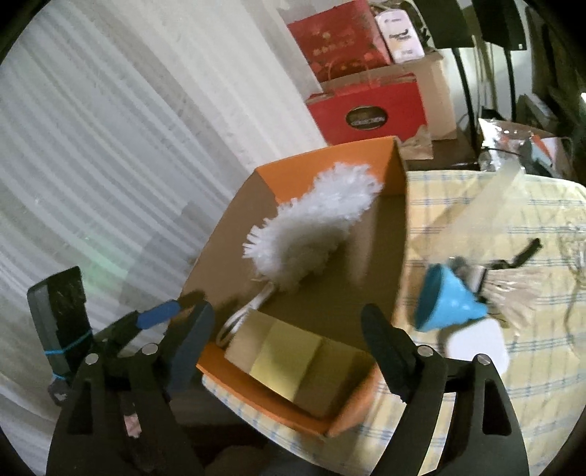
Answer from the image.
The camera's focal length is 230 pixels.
### In this picture, how far from the camera is the point at <338, 349>?
[1] 14.8 cm
[2] 8.5 cm
[3] 4.9 cm
[1] 14.8 cm

### Estimate the camera's range to the point at <342, 158>.
[1] 27.9 cm
[2] 15.4 cm
[1] 27.9 cm

### Is distance camera to the point at <188, 218> smaller than 100 cm?
[1] Yes
[2] No
[1] Yes

### Measure the point at <338, 349> to the point at <188, 344>, straight line.
[1] 6.3 cm
[2] 33.5 cm
[3] 19.2 cm
[4] 11.0 cm
[4] 11.0 cm

### The point at <377, 278> or the point at <236, 57>, which one's closer?
[1] the point at <236, 57>
[2] the point at <377, 278>
[2] the point at <377, 278>

### Compare the point at <188, 344> with the point at <267, 226>: which one is closer to the camera?
[1] the point at <267, 226>
[2] the point at <188, 344>
[2] the point at <188, 344>

### how far between the point at <342, 158> and the point at <377, 278>
[1] 15.9 cm
[2] 28.3 cm
[1] 15.9 cm

